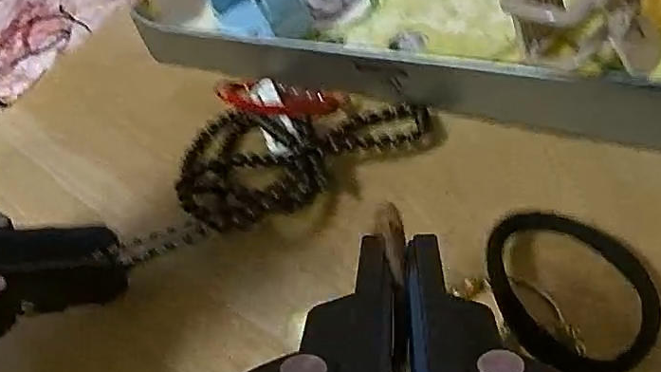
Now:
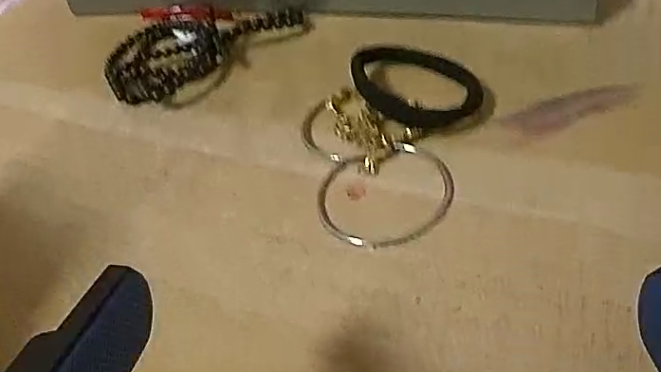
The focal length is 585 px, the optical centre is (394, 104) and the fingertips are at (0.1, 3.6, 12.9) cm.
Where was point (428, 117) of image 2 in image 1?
[587, 366]
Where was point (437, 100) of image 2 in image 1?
[600, 344]
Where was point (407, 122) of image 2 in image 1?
[559, 366]
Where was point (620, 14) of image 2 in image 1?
out of view
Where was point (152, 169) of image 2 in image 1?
[228, 355]
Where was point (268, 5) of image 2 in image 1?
[385, 96]
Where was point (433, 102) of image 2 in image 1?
[596, 346]
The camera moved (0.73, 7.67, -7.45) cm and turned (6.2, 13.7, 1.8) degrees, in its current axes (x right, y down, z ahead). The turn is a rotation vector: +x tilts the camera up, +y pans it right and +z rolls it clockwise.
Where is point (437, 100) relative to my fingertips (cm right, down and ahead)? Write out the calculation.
Same point in image 1: (600, 344)
Lens distortion: large, but it has little effect on this depth
Corrected for the turn = (600, 344) rotated by (-6.2, -13.7, -1.8) degrees = (467, 401)
Shift in y = 401 - 100 = 301 px
Pixels from centre = 401 - 104 = 297 px
Depth = (focal length * move down - pixels from centre * move ahead) / shift = (585 * 7.67 - 297 * (-7.45)) / 301 = (4486.95 - (-2212.65)) / 301 = 6699.6 / 301 = 22.3 cm
Right of the camera = (x - centre x) * depth / focal length = (437 - 394) * 22.3 / 585 = 1.6 cm
Down from the camera = (y - centre y) * depth / focal length = (100 - 104) * 22.3 / 585 = -0.2 cm
Offset = (right, down, depth) - fingertips = (1.6, -0.2, 22.3) - (0.1, 3.6, 12.9) = (1.5, -3.8, 9.4) cm
Would the fingertips close on that exact spot? no
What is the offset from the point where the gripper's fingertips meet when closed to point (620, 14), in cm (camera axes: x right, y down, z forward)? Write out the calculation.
Same point in image 1: out of view, so can't triangulate
Depth ≈ 26.8 cm
Right of the camera ≈ 11.0 cm
Down from the camera ≈ -4.4 cm
Offset = (right, down, depth) - fingertips = (11.0, -4.4, 26.8) - (0.1, 3.6, 12.9) = (10.9, -8.0, 13.9) cm
Would the fingertips close on that exact spot? no
